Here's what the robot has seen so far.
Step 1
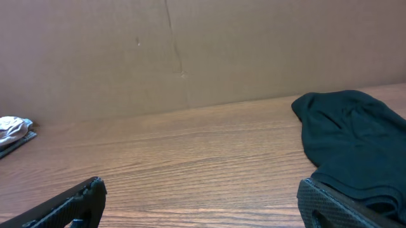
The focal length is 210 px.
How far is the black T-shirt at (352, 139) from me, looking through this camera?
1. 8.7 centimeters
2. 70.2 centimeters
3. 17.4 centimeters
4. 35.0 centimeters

4

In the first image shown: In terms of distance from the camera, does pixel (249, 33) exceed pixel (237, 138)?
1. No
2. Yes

2

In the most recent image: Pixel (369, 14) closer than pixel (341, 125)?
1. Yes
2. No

2

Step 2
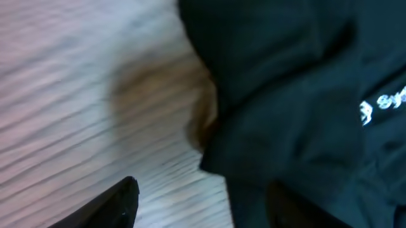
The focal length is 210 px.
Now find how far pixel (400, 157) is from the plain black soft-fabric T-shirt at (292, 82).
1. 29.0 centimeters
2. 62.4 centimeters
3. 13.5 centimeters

3

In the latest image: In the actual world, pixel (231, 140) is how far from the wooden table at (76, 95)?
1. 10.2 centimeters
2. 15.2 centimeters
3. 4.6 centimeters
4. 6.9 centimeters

1

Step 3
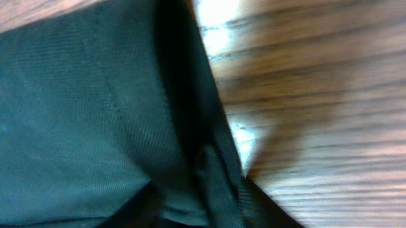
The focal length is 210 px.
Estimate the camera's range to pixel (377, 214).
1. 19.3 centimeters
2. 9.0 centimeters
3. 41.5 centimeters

2

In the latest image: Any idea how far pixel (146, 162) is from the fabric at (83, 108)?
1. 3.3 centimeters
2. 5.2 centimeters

1

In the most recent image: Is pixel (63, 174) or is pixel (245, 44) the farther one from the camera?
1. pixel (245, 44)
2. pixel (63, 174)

2

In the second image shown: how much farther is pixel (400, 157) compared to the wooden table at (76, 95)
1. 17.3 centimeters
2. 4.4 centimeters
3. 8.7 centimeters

2

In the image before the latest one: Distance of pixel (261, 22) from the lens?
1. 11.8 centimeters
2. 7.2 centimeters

1

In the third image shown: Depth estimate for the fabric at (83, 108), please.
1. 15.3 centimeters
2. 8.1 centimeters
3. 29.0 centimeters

2

